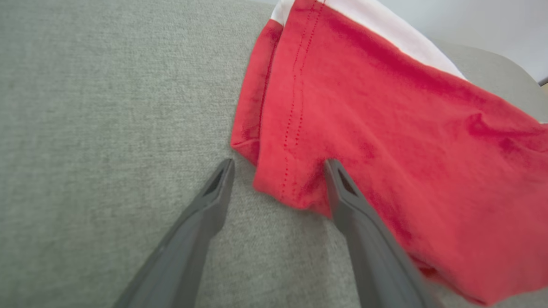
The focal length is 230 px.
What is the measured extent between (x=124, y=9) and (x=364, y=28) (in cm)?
14.9

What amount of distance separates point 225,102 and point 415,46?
144mm

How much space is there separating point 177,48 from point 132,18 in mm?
32

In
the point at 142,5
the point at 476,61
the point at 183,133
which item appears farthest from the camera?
the point at 476,61

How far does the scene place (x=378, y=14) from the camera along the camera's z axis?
0.487 feet

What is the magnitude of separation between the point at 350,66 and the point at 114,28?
5.48 inches

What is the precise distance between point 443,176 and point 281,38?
131 millimetres

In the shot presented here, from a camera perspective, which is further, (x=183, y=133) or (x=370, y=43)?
(x=370, y=43)

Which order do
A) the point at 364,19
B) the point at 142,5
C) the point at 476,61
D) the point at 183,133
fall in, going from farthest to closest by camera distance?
the point at 476,61
the point at 364,19
the point at 142,5
the point at 183,133

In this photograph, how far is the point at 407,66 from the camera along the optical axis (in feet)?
0.508

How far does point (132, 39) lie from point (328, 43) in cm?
11.5

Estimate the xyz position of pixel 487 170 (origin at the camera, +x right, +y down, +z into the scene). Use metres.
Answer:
(0.143, 0.011, 0.147)

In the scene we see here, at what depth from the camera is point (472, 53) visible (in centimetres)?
24.2

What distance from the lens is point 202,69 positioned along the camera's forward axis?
12.0 cm

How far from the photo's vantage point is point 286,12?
149 mm

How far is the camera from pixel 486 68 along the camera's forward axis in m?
0.234

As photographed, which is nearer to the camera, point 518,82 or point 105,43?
point 105,43

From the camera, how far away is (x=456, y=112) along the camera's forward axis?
6.33 inches

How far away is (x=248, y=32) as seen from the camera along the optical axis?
140 millimetres

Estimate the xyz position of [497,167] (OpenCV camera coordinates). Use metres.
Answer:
(0.153, 0.010, 0.150)

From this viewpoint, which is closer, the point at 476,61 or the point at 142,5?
the point at 142,5

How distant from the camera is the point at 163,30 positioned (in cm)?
12.4

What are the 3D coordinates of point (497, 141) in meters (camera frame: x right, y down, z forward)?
(0.168, -0.009, 0.163)
